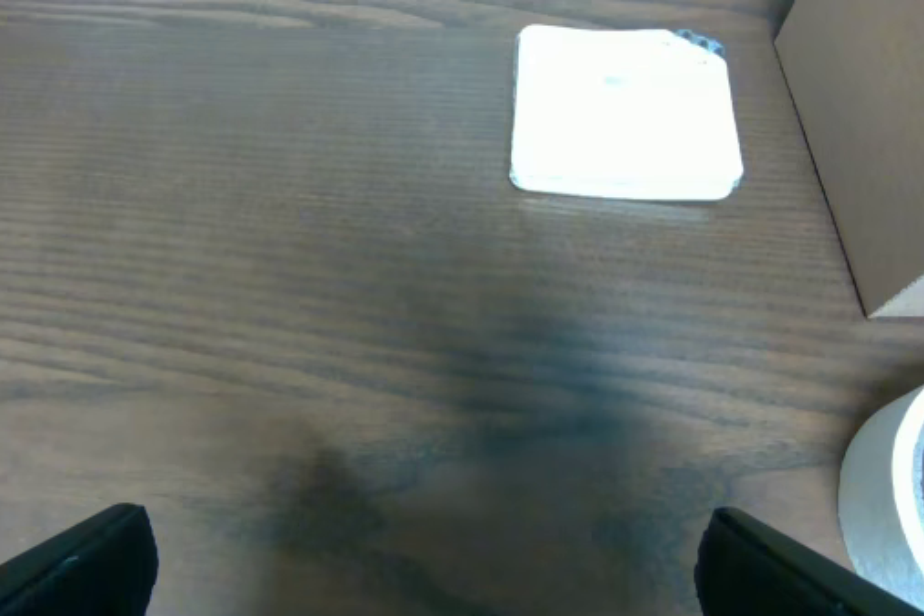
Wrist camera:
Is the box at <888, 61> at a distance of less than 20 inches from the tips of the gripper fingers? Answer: yes
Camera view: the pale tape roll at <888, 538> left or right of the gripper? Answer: right
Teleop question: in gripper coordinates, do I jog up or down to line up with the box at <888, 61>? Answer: up
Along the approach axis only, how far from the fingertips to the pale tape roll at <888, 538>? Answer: roughly 3.6 centimetres
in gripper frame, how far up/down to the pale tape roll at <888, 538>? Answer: down: 3.6 centimetres
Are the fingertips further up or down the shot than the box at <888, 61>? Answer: down
